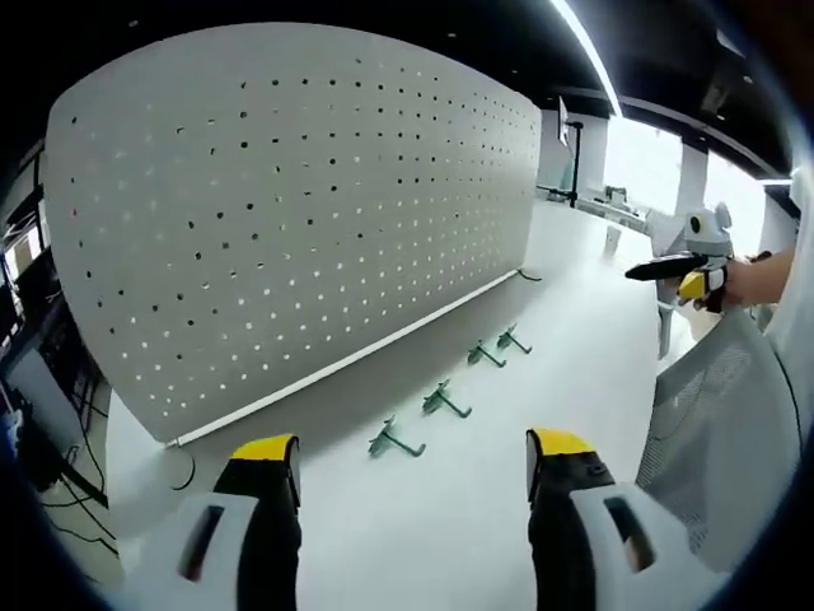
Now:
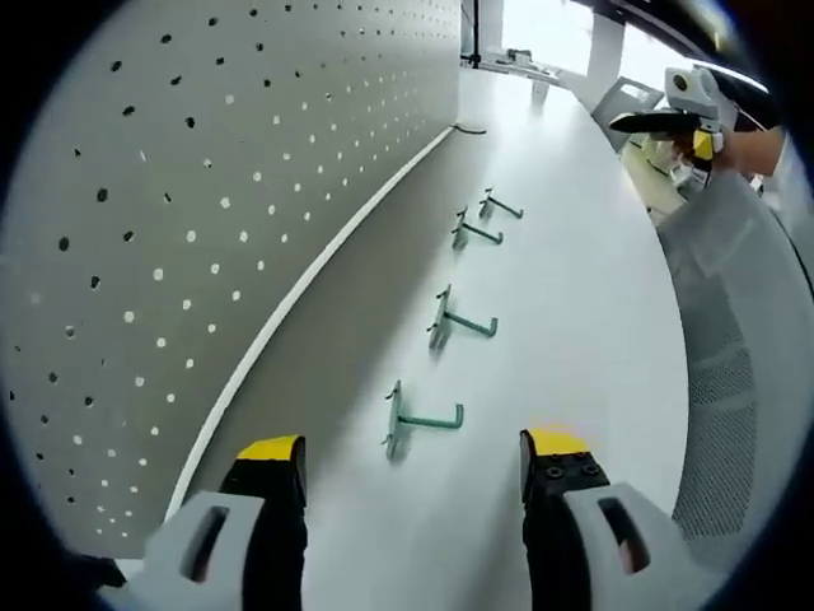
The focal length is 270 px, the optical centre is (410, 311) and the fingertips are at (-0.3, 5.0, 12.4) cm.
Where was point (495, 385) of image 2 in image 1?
[452, 444]
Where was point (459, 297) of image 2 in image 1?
[454, 390]
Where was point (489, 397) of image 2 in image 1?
[444, 449]
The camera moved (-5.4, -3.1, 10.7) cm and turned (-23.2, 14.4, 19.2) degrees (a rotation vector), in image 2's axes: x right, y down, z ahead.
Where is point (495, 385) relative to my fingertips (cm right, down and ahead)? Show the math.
Same point in image 1: (452, 444)
Lens distortion: small
Corrected for the turn = (452, 444) rotated by (23.2, -14.4, -19.2) degrees = (403, 318)
Parallax in x = 403 - 495 = -92 px
Pixels from centre = 403 - 410 = -7 px
Depth = (focal length · move right - pixels from centre · move ahead) / parallax = (270 · (-5.4) - (-7) · 10.7) / (-92) = (-1458 - (-74.9)) / (-92) = -1383.1 / (-92) = 15.0 cm
Right of the camera ≈ 5.1 cm
Down from the camera ≈ 4.4 cm
From the fingertips = (right, down, depth) - fingertips = (5.1, 4.4, 15.0) - (-0.3, 5.0, 12.4) = (5.4, -0.6, 2.6) cm
Between the fingers? no
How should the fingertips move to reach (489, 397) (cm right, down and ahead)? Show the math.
Same point in image 1: (444, 449)
Lens distortion: small
Corrected for the turn = (444, 449) rotated by (23.2, -14.4, -19.2) degrees = (398, 324)
Parallax in x = 398 - 489 = -91 px
Pixels from centre = 398 - 410 = -12 px
Depth = (focal length · move right - pixels from centre · move ahead) / parallax = (270 · (-5.4) - (-12) · 10.7) / (-91) = (-1458 - (-128.4)) / (-91) = -1329.6 / (-91) = 14.6 cm
Right of the camera ≈ 4.5 cm
Down from the camera ≈ 5.0 cm
From the fingertips = (right, down, depth) - fingertips = (4.5, 5.0, 14.6) - (-0.3, 5.0, 12.4) = (4.8, 0.0, 2.2) cm
Between the fingers? no
